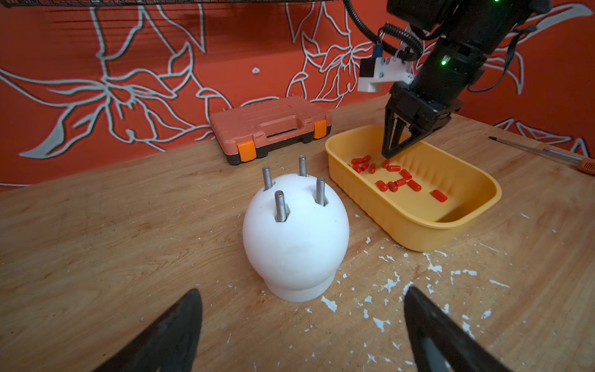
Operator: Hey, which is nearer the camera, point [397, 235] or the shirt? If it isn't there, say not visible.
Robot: not visible
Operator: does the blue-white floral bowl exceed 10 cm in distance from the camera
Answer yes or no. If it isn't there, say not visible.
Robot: not visible
Operator: Quick one: depth of point [248, 243]?
Robot: 20.2 cm
